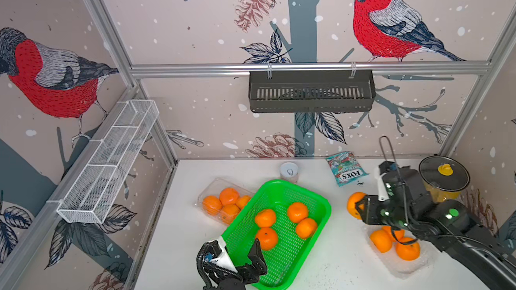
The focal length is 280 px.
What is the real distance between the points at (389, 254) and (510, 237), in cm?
36.4
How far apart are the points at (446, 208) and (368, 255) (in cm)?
49.8
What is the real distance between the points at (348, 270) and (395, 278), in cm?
14.8
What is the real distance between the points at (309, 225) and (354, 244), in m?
0.177
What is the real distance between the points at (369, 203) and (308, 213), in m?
0.392
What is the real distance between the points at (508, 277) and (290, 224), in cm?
67.6
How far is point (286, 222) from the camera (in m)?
1.025
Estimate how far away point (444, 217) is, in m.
0.483
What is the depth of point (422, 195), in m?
0.527
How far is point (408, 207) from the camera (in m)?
0.523
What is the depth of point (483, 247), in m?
0.453
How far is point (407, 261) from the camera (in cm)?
92.2
